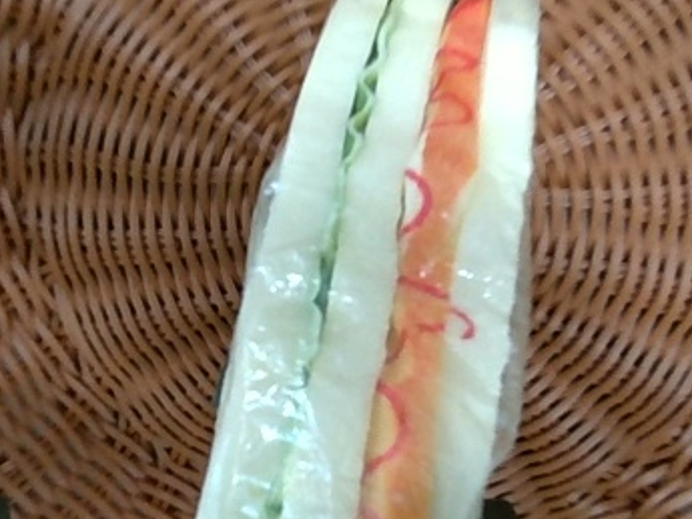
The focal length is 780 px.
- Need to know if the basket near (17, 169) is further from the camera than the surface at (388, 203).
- yes
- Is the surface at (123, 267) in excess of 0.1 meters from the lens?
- yes
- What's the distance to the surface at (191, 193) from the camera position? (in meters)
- ~0.223 meters
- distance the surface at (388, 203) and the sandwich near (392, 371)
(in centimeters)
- ~3.3 centimeters
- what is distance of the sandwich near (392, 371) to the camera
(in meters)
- ~0.143 meters
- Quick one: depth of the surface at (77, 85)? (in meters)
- ~0.217 meters
